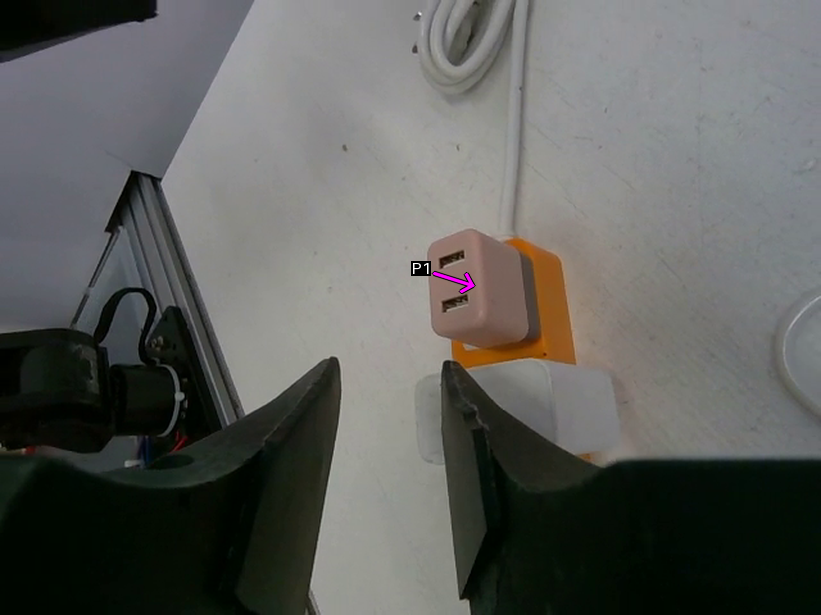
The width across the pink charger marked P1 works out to 41 mm.
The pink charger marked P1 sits 188 mm from the camera.
